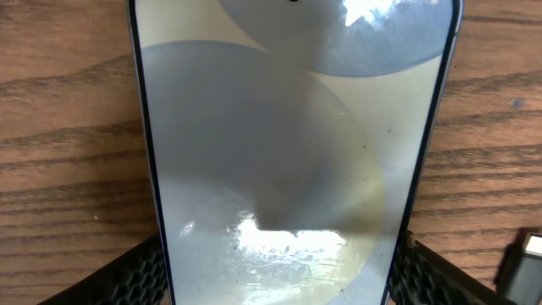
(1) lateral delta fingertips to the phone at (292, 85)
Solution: Right 0.006 metres
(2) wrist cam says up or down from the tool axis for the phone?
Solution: Up
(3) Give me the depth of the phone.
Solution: 0.065 metres
